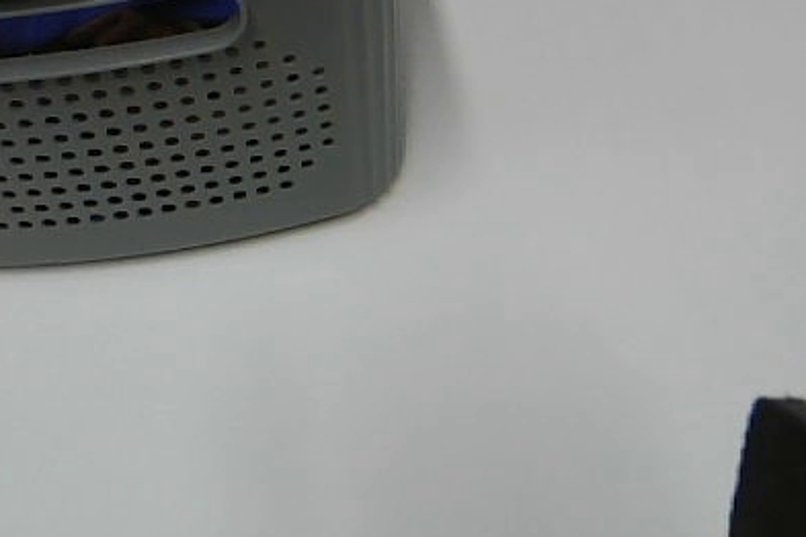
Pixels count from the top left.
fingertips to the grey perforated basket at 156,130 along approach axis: 275 mm
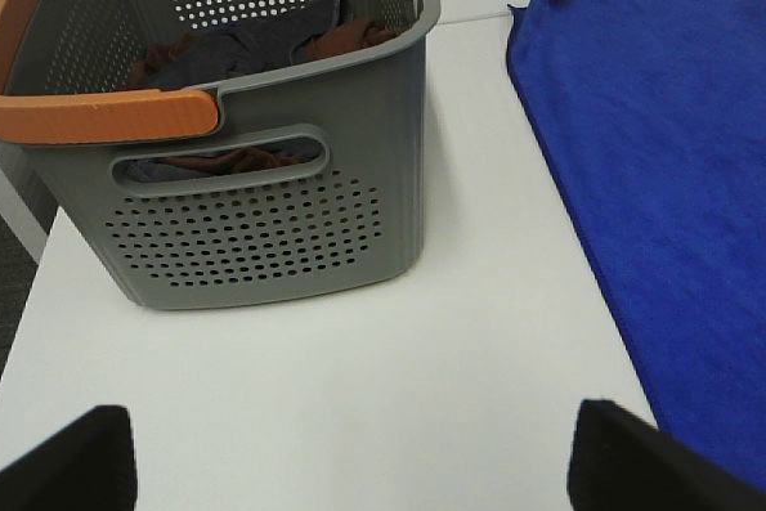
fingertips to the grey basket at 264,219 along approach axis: 274 mm
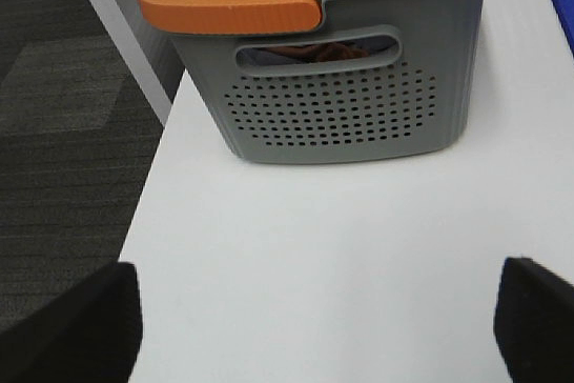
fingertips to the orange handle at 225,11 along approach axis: 243 mm
